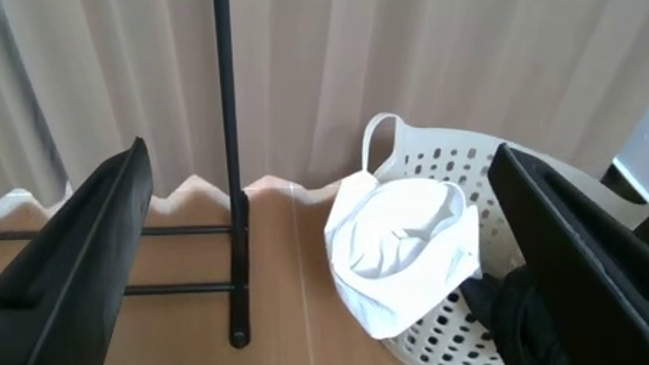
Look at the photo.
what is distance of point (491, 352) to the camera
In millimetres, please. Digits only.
757
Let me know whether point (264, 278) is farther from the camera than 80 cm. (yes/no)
Yes
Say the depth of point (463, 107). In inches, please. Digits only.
43.7
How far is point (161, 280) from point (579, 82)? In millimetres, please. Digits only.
1030
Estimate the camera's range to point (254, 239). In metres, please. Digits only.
1.101
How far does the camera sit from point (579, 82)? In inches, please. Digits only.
43.3
